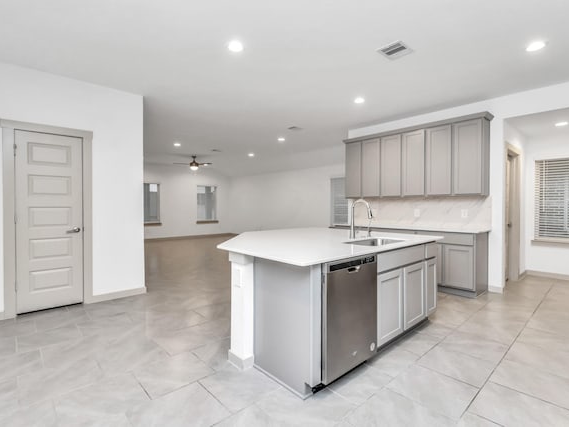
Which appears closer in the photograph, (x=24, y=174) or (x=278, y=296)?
(x=278, y=296)

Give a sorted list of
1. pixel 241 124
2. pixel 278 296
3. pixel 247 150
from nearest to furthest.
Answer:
pixel 278 296 < pixel 241 124 < pixel 247 150

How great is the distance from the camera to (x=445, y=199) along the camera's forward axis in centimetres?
476

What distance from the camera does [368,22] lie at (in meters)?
2.50

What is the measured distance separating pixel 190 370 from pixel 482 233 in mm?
3945

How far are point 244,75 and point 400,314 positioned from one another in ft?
9.77

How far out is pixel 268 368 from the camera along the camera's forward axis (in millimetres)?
2162

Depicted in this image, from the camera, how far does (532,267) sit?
5.25 metres

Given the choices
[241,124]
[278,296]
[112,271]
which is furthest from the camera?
[241,124]

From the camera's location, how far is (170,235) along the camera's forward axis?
35.2 feet

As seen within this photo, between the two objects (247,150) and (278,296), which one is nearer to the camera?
(278,296)

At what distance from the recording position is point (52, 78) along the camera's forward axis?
3483 mm

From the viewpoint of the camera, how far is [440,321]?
10.4 ft

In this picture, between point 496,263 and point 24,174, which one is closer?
point 24,174

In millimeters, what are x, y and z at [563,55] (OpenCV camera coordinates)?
(2748, -1556, 3028)

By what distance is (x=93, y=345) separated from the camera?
8.60ft

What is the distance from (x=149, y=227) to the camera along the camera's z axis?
33.7 feet

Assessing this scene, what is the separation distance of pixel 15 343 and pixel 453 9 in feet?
14.7

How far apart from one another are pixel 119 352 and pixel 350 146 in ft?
15.3

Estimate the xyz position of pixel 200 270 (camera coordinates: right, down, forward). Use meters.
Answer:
(-1.56, 1.06, 5.74)

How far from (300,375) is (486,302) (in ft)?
9.96

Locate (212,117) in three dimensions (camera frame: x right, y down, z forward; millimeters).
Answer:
(-1220, -1628, 5225)

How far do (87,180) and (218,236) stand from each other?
327 inches
